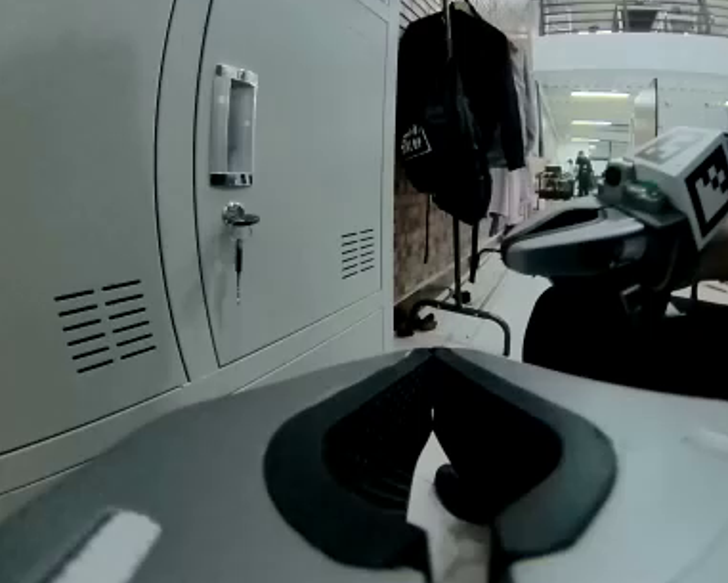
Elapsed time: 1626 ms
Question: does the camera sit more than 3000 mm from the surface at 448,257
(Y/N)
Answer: N

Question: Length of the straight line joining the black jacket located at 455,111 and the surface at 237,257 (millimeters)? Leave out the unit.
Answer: 765

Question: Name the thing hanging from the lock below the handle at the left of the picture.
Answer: A key

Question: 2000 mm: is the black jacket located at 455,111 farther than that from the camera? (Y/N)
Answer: N

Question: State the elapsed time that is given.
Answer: 1626 ms

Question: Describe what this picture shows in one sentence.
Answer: A gripper with dark finger pads is seen up close in front of light grey metal lockers, with clothes hanging on a rack and a second gripper-like device with a black-and-white marker to the right.

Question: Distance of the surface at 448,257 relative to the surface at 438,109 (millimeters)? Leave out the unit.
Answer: 1147

